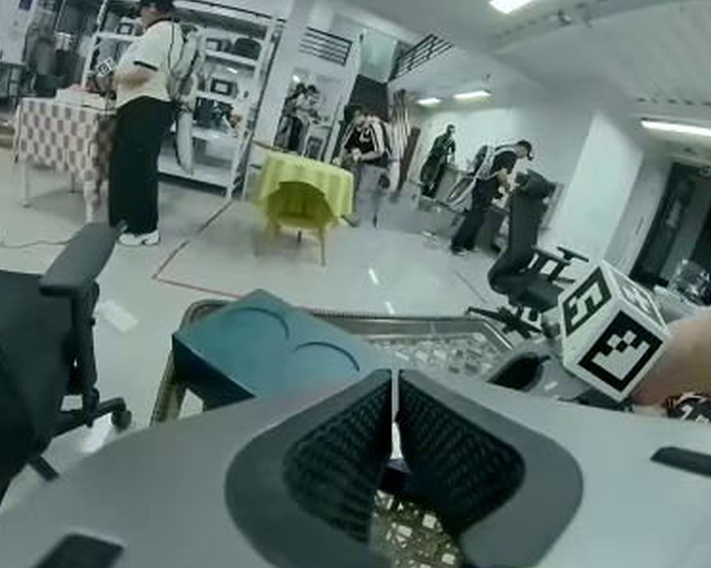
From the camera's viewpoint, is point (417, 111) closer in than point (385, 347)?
nope

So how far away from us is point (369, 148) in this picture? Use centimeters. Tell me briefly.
261 cm.

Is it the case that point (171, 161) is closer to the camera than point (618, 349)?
nope

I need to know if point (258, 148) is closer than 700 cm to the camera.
yep

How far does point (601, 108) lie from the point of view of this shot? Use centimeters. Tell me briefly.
It's about 245 cm away.

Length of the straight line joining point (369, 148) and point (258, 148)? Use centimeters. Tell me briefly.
Looks like 129 cm.

